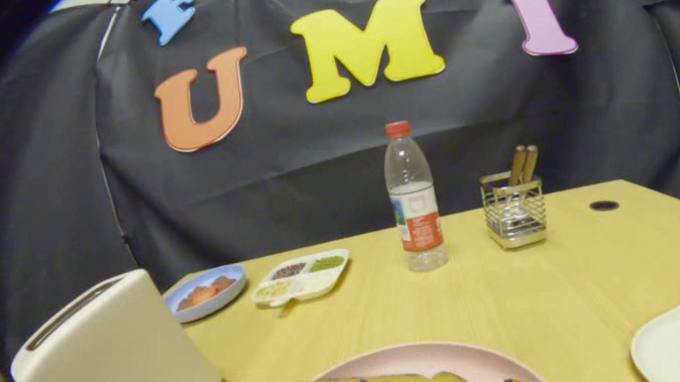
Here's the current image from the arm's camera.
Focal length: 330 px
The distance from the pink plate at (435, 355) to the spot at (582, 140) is 80 cm.
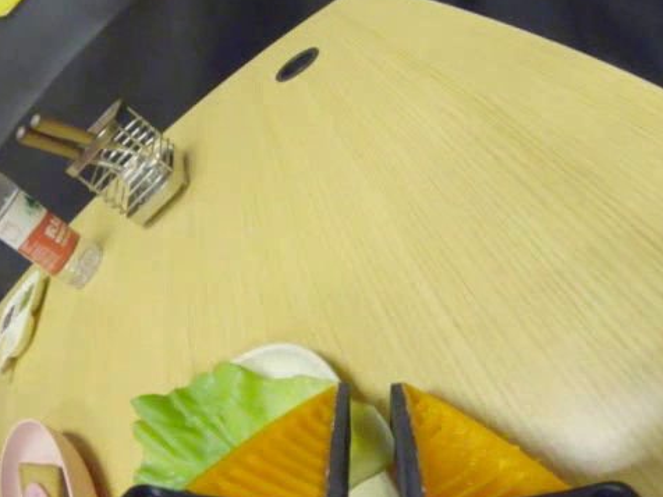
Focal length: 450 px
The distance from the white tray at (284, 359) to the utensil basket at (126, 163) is 32 cm.
